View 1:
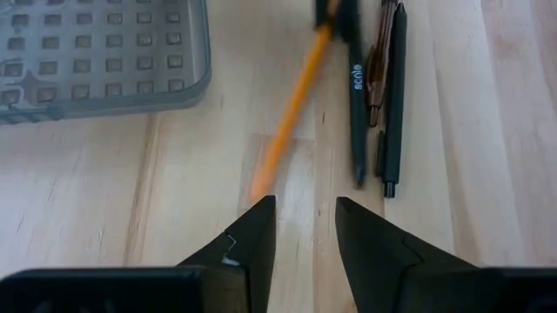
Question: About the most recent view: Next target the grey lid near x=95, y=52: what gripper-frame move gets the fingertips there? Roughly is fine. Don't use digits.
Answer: Twelve centimetres to the left, six centimetres up, eight centimetres forward

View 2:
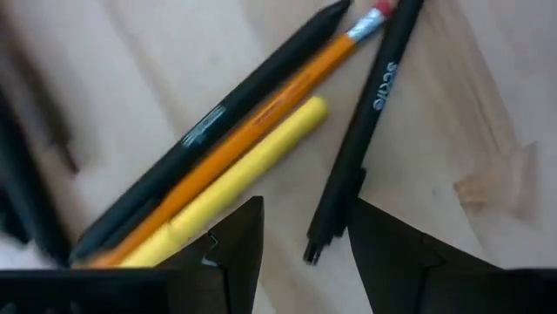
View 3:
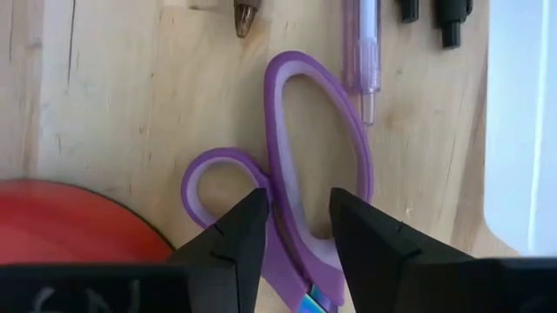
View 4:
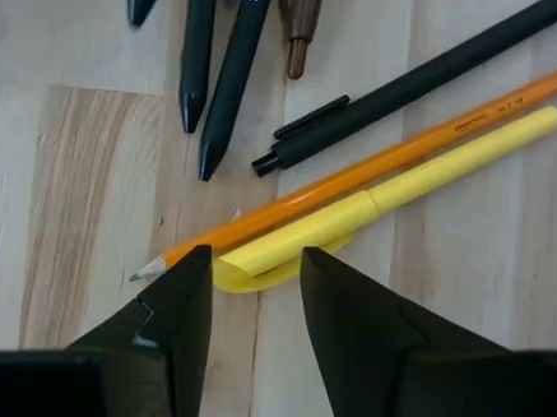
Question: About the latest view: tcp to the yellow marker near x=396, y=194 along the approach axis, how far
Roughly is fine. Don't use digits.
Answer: Four centimetres

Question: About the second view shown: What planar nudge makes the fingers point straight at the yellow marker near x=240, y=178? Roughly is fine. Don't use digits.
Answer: Three centimetres to the left, one centimetre up

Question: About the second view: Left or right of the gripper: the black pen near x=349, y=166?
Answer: Right

